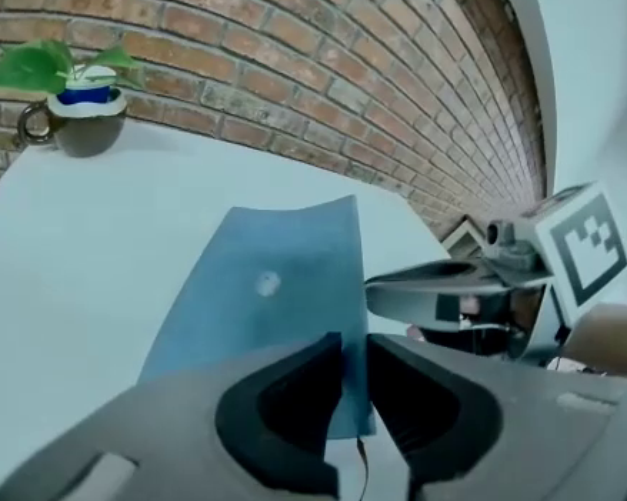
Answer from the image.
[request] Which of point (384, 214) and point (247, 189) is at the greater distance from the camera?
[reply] point (384, 214)
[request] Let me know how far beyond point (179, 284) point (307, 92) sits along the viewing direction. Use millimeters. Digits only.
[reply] 235
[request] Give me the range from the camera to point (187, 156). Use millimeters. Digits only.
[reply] 287
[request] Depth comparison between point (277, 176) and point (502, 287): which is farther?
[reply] point (277, 176)
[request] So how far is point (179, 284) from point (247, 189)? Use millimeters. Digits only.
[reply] 172
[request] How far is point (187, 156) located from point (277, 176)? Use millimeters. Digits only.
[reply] 146
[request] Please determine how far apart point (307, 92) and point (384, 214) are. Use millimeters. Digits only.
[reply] 336
